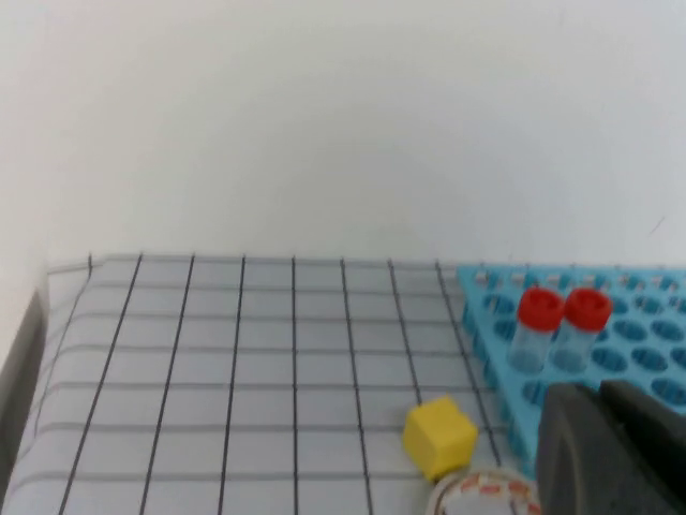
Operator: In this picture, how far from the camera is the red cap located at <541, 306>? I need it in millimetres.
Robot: 477 millimetres or so.
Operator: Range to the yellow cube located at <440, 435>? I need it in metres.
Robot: Around 0.46 metres.
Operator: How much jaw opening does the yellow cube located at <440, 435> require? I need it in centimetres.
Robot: 5 centimetres or so.
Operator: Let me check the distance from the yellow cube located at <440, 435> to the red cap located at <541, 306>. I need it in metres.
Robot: Around 0.12 metres.
